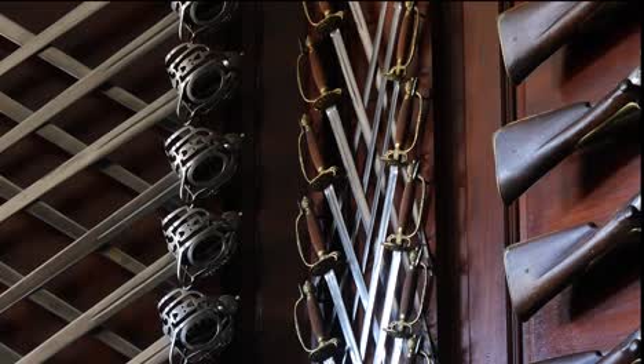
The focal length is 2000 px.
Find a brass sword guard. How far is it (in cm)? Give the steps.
Position in the image: (403, 323)
Opposite edges: (401, 338), (420, 247)
Size in pixels = sqrt((420 - 401)**2 + (338 - 247)**2) = 93 px
True size ~ 19.6 cm
Depth = focal length * true size / size in pixels = 2000 * 19.6 / 93 = 421.5 cm
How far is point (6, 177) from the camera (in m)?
4.40
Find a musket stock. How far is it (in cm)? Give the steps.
Position in the image: (552, 138)
Opposite edges: (497, 174), (639, 80)
Size in pixels = sqrt((639 - 497)**2 + (174 - 80)**2) = 170 px
True size ~ 34.5 cm
Depth = focal length * true size / size in pixels = 2000 * 34.5 / 170 = 405.9 cm
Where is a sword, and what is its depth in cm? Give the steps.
Position in the image: (330, 200)
Opposite edges: (302, 116), (365, 306)
Size in pixels = sqrt((365 - 302)**2 + (306 - 116)**2) = 200 px
True size ~ 44.2 cm
Depth = focal length * true size / size in pixels = 2000 * 44.2 / 200 = 442.0 cm
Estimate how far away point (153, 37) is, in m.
4.47
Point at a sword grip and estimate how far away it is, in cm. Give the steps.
Position in the image: (314, 312)
Opposite edges: (307, 281), (319, 341)
Size in pixels = sqrt((319 - 307)**2 + (341 - 281)**2) = 61 px
True size ~ 13.0 cm
Depth = focal length * true size / size in pixels = 2000 * 13.0 / 61 = 426.2 cm
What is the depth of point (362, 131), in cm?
446.2
